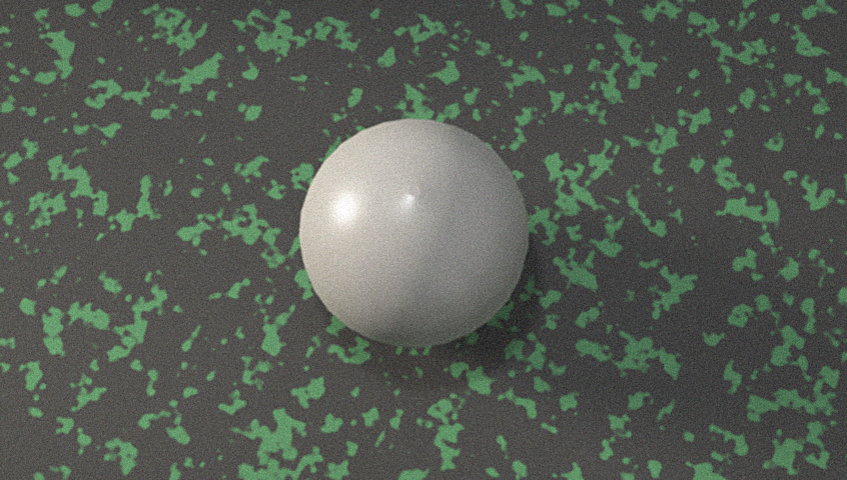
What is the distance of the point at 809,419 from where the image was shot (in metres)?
0.378

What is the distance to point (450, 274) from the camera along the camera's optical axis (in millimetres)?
328

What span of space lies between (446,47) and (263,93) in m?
0.070

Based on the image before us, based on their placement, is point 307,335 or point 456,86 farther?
point 456,86

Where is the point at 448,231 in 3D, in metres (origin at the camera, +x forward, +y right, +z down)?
(0.326, 0.007, -0.002)

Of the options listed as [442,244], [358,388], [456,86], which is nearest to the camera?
[442,244]

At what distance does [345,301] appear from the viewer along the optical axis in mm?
339

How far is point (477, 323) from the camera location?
34.9 cm

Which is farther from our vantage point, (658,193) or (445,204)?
(658,193)

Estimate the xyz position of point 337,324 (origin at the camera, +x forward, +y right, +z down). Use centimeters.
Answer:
(38.8, -2.9, 2.9)

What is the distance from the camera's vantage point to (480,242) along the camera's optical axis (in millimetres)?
331

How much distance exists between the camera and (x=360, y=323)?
0.344 m

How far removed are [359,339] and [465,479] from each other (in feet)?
0.193

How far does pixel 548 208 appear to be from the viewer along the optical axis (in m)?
0.403

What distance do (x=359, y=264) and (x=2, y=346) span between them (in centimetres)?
13.8

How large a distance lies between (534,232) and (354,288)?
3.56 inches

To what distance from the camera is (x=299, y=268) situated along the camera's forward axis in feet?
1.295

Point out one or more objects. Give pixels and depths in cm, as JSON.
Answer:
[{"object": "ball", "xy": [414, 233], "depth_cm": 32.5}]
